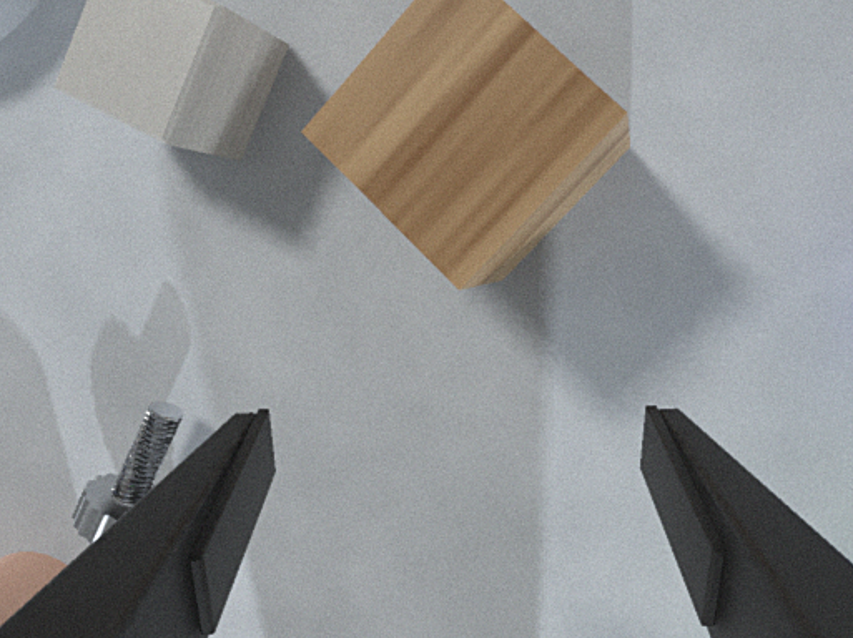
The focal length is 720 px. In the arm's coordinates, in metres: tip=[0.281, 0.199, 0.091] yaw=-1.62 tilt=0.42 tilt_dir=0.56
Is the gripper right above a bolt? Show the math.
Bolt: at (133, 476)
Going straight down, the gripper lands at: (525, 367)
Error right in the picture ≈ -0.109 m
Error up in the picture ≈ -0.031 m
Picture right, in the arm's axes = (cos(yaw), sin(yaw)) = (cos(-1.62), sin(-1.62)) = (-0.049, -0.999)
Picture up, in the arm's axes = (-sin(yaw), cos(yaw)) = (0.999, -0.049)
Move = error right * picture right + error up * picture up = -0.109 * (-0.049, -0.999) + (-0.031) * (0.999, -0.049) = (-0.026, 0.110) m
Target = tip + move = (0.281, 0.199) + (-0.026, 0.110) = (0.255, 0.309) m
Length of the move = sqrt((-0.026)^2 + 0.110^2) = 0.113 m
Lined up (within 0.02 m)? 0.113 >= 0.02, so no
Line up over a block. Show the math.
Block: at (469, 130)
Going straight down, the gripper lands at: (525, 367)
Error right in the picture ≈ -0.004 m
Error up in the picture ≈ 0.056 m
Picture right, in the arm's axes = (cos(yaw), sin(yaw)) = (cos(-1.62), sin(-1.62)) = (-0.049, -0.999)
Picture up, in the arm's axes = (-sin(yaw), cos(yaw)) = (0.999, -0.049)
Move = error right * picture right + error up * picture up = -0.004 * (-0.049, -0.999) + 0.056 * (0.999, -0.049) = (0.056, 0.001) m
Target = tip + move = (0.281, 0.199) + (0.056, 0.001) = (0.337, 0.200) m
Length of the move = sqrt(0.056^2 + 0.001^2) = 0.056 m
Lined up before moving (within 0.02 m)? 0.056 >= 0.02, so no
